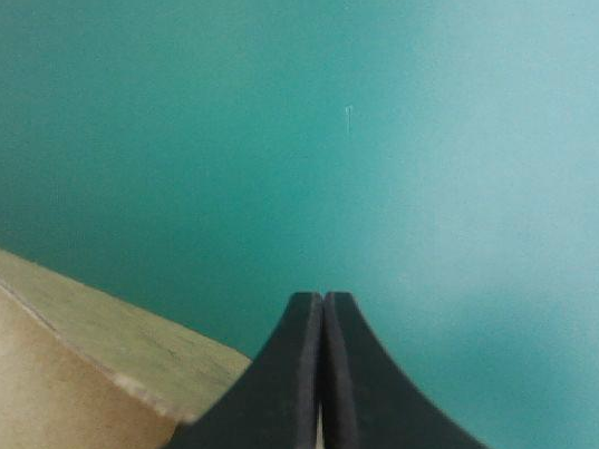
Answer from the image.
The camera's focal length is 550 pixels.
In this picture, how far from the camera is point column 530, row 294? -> 0.254 m
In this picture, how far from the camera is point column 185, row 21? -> 0.352 m
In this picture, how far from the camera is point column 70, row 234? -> 0.354 m
